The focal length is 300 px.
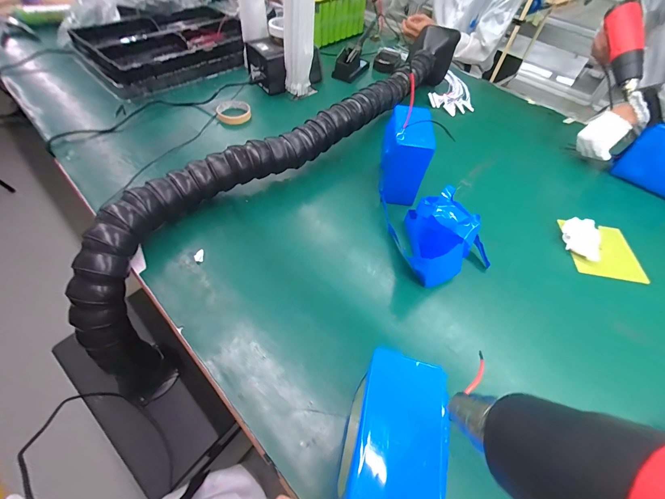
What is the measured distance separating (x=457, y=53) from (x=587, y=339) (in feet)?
3.980

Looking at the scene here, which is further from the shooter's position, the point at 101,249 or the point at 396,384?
the point at 101,249

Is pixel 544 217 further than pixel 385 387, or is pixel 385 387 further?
pixel 544 217

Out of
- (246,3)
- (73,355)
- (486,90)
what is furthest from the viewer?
(486,90)

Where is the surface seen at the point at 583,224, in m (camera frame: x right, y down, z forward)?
(0.507, -0.050, 0.603)

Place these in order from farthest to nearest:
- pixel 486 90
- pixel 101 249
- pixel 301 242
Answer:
pixel 486 90
pixel 301 242
pixel 101 249

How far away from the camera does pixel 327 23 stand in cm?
101.8

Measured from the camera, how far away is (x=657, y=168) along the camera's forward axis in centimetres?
70.0

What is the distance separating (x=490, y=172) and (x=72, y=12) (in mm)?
1206

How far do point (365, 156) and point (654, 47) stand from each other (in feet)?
3.098

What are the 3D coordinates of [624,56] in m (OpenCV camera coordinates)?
(0.765, -0.504, 0.783)

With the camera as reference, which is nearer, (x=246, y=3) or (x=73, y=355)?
(x=73, y=355)

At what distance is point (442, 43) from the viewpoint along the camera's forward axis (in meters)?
0.873

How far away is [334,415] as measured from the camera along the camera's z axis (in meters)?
0.395

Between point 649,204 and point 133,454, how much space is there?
1255 mm

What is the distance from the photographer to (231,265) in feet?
1.701

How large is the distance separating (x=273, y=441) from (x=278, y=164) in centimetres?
47.5

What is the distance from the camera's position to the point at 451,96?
3.035 ft

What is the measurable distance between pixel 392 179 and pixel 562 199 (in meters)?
0.482

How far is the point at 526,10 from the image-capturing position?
6.180 ft

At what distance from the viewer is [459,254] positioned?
1.566 feet

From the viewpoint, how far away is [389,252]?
0.561 metres

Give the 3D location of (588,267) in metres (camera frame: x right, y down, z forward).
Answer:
(0.494, 0.034, 0.578)
